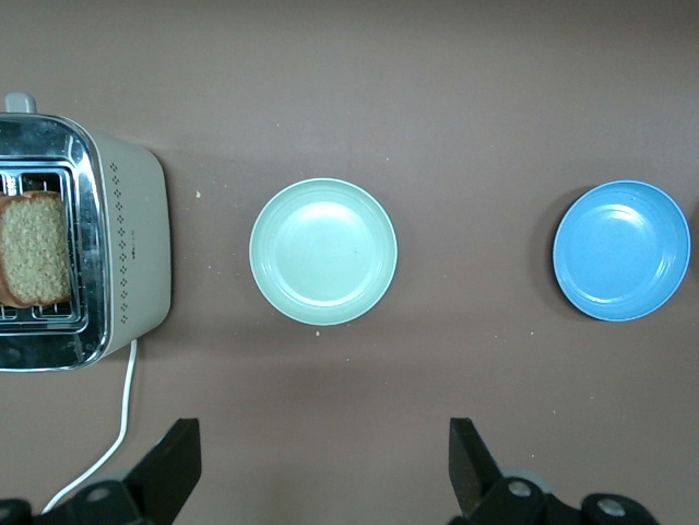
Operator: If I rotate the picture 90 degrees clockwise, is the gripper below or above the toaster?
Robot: below
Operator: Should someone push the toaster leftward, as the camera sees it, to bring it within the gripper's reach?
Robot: no
